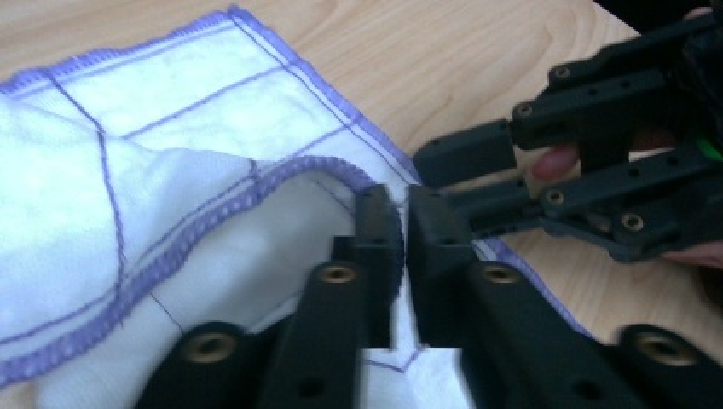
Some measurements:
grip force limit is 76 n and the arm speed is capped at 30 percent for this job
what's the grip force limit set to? the grip force limit is 76 n.
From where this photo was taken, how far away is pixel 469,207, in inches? 5.2 inches
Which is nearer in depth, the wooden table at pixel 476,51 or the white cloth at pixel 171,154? the white cloth
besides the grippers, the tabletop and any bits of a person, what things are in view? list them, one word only cloth
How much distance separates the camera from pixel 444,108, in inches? 7.9 inches
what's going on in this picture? two black grippers are at a white cloth with purple stitched edges on a light wood-look table, and part of someone's hand shows behind one of them.
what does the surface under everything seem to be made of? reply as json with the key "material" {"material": "wood or wood-look laminate"}
